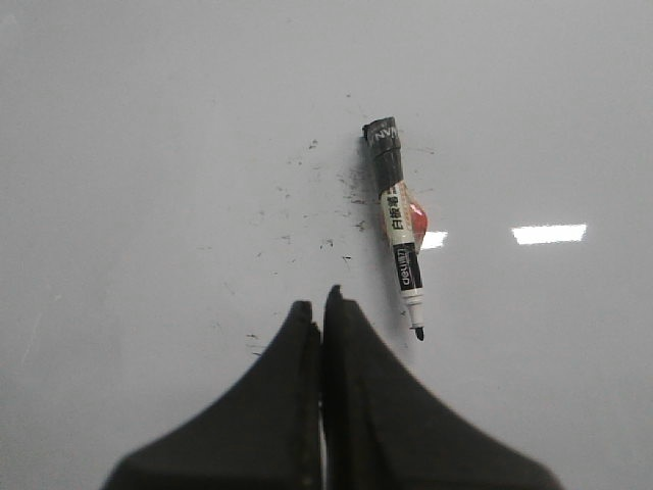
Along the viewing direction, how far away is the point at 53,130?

362mm

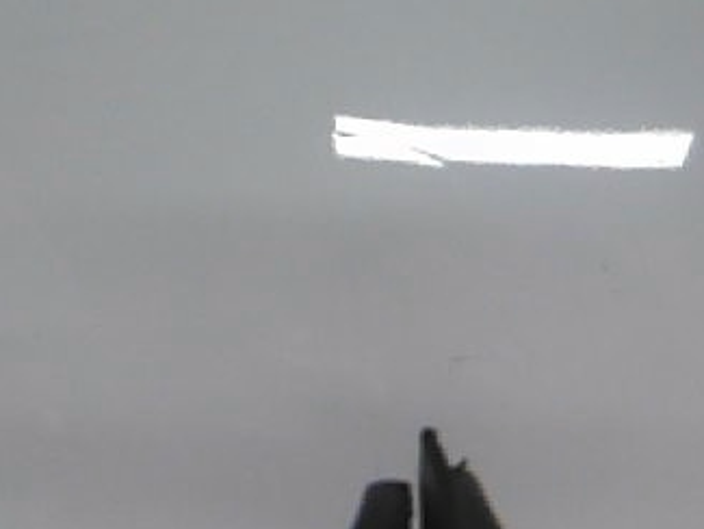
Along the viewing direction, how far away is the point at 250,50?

334mm

